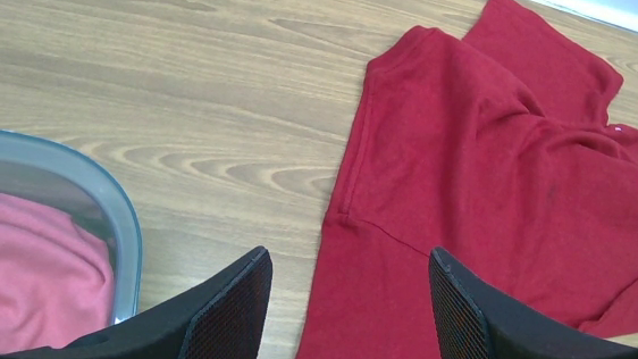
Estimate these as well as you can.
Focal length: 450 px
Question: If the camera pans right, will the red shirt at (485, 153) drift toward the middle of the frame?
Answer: yes

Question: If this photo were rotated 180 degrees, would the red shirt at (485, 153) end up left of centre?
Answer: yes

